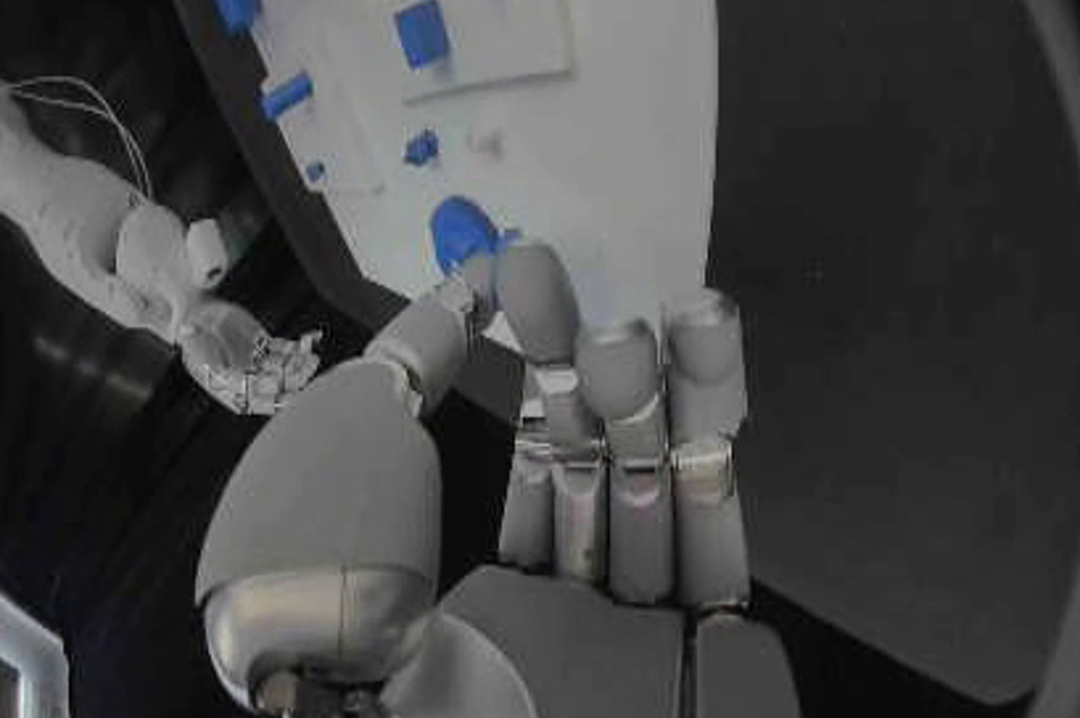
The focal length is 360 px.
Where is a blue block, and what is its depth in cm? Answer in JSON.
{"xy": [421, 27], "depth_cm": 12.5}
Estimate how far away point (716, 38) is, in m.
0.08
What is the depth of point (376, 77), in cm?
18.9
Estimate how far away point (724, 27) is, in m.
0.08
